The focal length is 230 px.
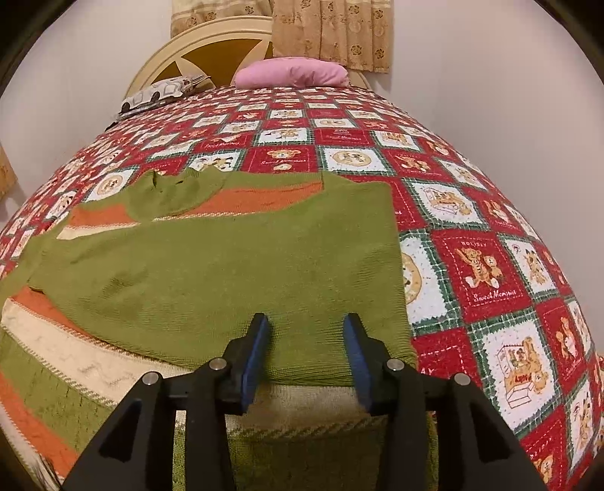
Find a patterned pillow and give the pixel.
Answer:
(162, 92)

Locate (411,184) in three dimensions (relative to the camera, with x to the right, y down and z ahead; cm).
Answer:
(12.3, -8.7, 23.7)

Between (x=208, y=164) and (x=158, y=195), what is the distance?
86 mm

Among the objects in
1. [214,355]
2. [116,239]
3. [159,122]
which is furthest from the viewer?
[159,122]

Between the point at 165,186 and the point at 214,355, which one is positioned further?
the point at 165,186

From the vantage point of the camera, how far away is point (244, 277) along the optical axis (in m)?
0.138

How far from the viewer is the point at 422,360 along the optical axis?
109 mm

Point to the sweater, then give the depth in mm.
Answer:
(211, 264), 145 mm

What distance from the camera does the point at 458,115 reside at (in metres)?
1.137

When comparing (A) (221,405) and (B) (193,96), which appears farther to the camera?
(B) (193,96)

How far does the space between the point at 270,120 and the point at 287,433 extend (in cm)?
50.4

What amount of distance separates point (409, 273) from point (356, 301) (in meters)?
0.056

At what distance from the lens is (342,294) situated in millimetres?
127

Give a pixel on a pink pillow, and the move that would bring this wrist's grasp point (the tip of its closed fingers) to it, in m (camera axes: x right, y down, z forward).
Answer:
(292, 71), offset (-0.054, -0.888, 0.664)

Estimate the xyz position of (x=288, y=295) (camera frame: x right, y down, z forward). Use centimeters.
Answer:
(-0.9, 1.9, 12.8)

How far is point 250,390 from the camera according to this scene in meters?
0.069

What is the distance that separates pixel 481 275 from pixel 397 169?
0.173m

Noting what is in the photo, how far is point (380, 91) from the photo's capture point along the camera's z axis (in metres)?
1.278

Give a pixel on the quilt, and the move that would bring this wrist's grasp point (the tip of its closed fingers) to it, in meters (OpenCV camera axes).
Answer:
(490, 272), offset (0.159, -0.026, 0.023)

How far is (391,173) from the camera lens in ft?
0.825

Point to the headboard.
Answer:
(211,49)

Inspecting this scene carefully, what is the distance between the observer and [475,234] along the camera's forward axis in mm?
183
